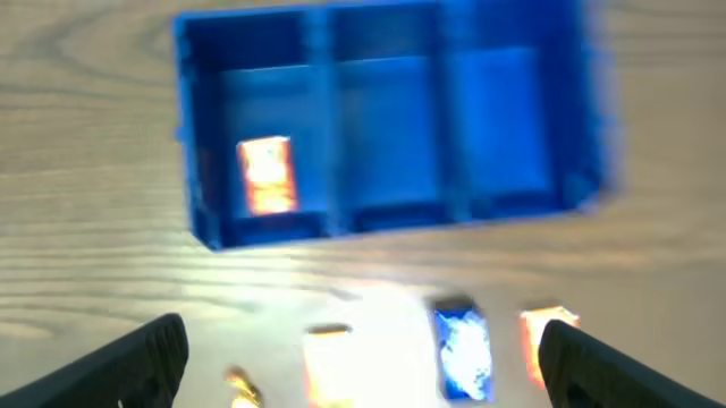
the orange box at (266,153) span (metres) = 0.063
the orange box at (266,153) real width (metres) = 0.041
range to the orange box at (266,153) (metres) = 0.306
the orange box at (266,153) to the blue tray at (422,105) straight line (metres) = 0.148
